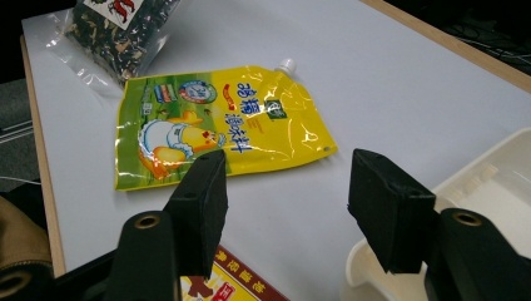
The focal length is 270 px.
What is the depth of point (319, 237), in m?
0.221
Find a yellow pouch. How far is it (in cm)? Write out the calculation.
Position in the image: (241, 109)
Opposite edges: (116, 136), (316, 109)
Span in the image = √((316 - 116)² + (136 - 109)²) = 202 px
Real span ≈ 20.2 cm
Distance = focal length × real span / span in the image = 270 × 20.2 / 202 = 27.0 cm
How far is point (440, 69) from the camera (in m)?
0.358
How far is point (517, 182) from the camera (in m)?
0.244
